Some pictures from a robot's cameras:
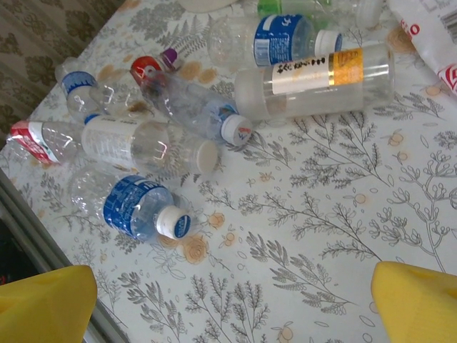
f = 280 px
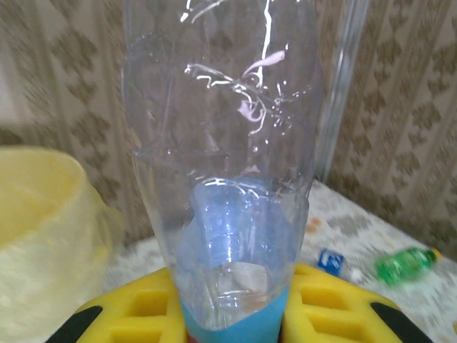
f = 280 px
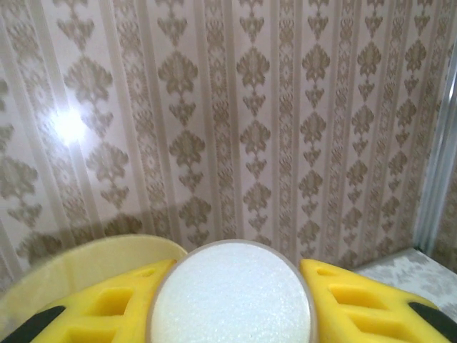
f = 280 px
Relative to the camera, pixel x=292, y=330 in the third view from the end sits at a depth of 23 cm.
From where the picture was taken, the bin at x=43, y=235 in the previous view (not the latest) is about 27 cm away.
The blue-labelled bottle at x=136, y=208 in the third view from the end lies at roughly 28 cm from the camera.
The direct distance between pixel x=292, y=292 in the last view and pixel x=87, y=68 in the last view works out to 47 cm.
